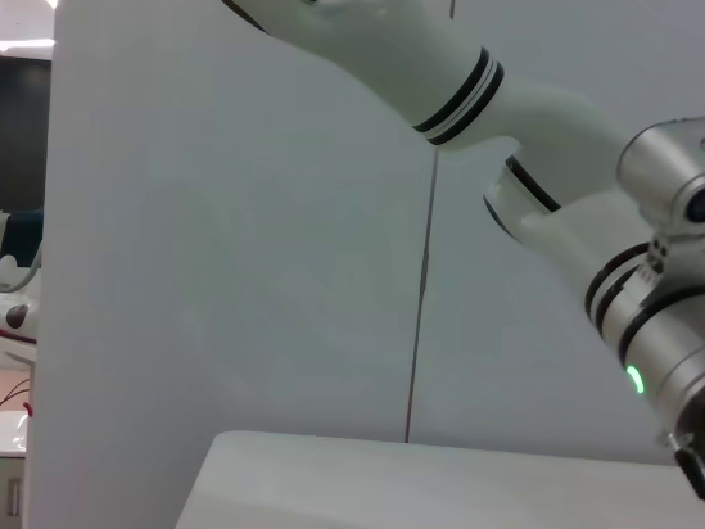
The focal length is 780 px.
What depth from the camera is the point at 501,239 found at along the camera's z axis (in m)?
0.782

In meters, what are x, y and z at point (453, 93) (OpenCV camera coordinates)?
(0.056, -0.094, 0.425)

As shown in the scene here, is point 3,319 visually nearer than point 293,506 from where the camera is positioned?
No

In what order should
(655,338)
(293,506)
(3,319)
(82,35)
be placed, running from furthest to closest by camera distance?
(3,319) → (82,35) → (293,506) → (655,338)

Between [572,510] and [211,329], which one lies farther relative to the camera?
[211,329]

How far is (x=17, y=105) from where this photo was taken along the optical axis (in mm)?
4829

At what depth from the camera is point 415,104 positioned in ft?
1.411

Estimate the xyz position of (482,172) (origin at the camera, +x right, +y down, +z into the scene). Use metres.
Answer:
(0.128, -0.091, 0.769)

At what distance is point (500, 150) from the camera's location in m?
0.766

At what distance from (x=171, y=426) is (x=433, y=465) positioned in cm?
26.8

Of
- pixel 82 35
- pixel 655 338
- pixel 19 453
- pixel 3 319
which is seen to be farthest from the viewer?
pixel 19 453

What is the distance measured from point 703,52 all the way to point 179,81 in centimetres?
51.1

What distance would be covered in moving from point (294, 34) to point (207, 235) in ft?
1.301

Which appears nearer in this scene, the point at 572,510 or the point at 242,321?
the point at 572,510

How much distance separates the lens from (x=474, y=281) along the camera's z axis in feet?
2.576

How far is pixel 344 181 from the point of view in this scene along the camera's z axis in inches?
30.40

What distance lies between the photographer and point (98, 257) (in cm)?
77.4

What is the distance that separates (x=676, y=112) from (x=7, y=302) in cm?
90.6

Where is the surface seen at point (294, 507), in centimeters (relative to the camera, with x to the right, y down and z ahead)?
(-4.5, 18.8, 60.7)

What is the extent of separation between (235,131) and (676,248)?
1.583 ft

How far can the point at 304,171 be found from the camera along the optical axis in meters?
0.770

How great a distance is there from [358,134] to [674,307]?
16.54 inches

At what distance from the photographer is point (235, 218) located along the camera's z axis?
774 millimetres
